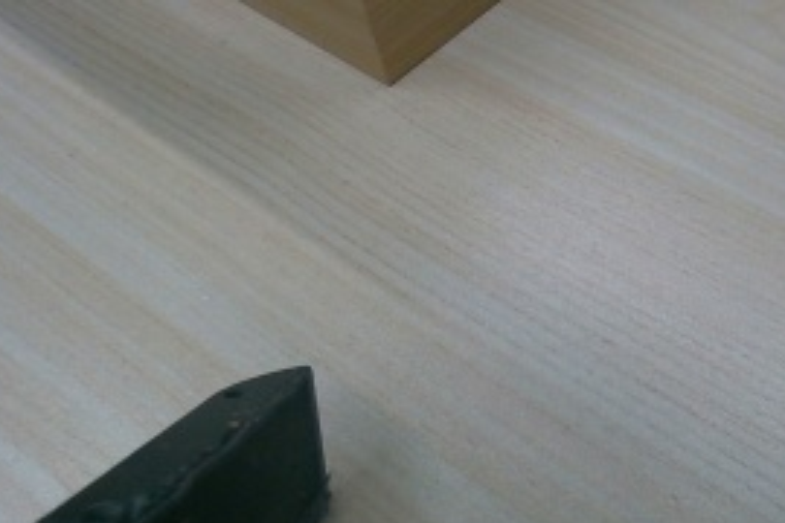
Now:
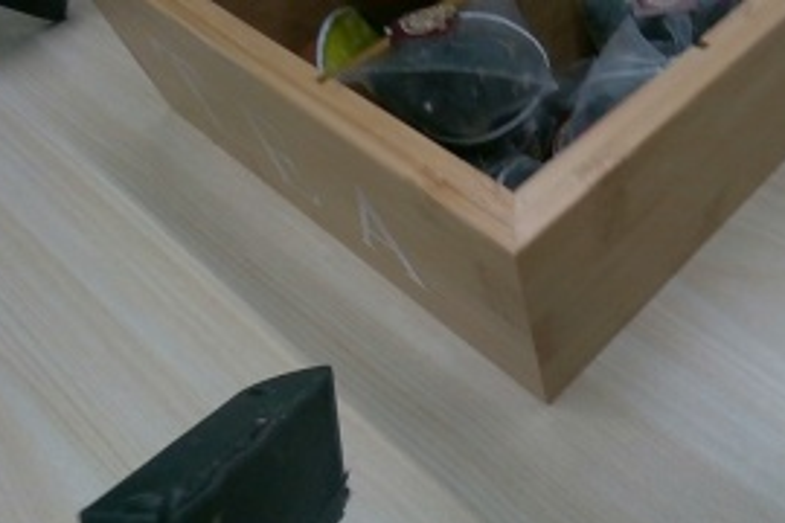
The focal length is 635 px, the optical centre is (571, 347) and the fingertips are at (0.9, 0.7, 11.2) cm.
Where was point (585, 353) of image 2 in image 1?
[442, 32]
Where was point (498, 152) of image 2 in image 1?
out of view
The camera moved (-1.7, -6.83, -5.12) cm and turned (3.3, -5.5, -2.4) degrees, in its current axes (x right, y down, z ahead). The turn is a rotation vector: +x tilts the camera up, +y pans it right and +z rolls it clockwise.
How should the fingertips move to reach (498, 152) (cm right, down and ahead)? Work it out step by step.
In image 1: out of view, so can't triangulate
Depth by eye ≈ 18.3 cm
Right of the camera = (x − centre x) × depth / focal length = (498 − 571) × 18.3 / 635 = -2.1 cm
Down from the camera = (y − centre y) × depth / focal length = (152 − 347) × 18.3 / 635 = -5.6 cm
Offset = (right, down, depth) − fingertips = (-2.1, -5.6, 18.3) − (0.9, 0.7, 11.2) = (-3.0, -6.3, 7.1) cm
Between the fingers? no
